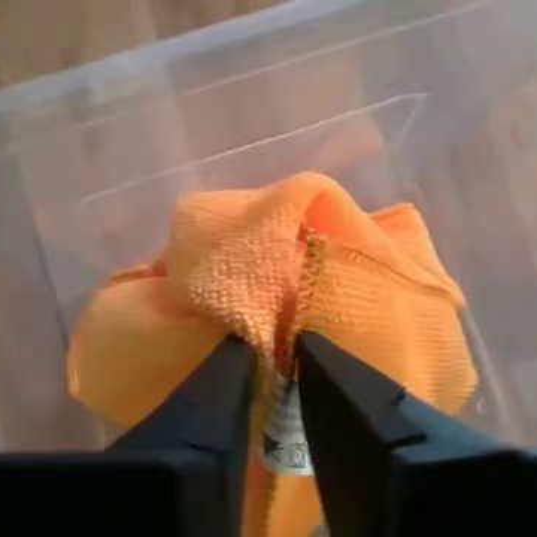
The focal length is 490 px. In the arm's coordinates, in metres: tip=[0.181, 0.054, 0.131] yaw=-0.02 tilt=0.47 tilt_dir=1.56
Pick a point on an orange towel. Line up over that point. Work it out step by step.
Orange towel: pixel (287, 305)
Where the gripper would land: (280, 351)
Error right in the picture ≈ 0.001 m
Error up in the picture ≈ 0.010 m
Picture right, in the arm's axes = (cos(yaw), sin(yaw)) = (cos(-0.02), sin(-0.02)) = (1.000, -0.020)
Picture up, in the arm's axes = (-sin(yaw), cos(yaw)) = (0.020, 1.000)
Move = error right × picture right + error up × picture up = 0.001 × (1.000, -0.020) + 0.010 × (0.020, 1.000) = (0.001, 0.010) m
Target = tip + move = (0.181, 0.054) + (0.001, 0.010) = (0.182, 0.064) m
Distance to move = √(0.001² + 0.010²) = 0.010 m
Already lined up (within 0.02 m)? 0.010 < 0.02, so yes
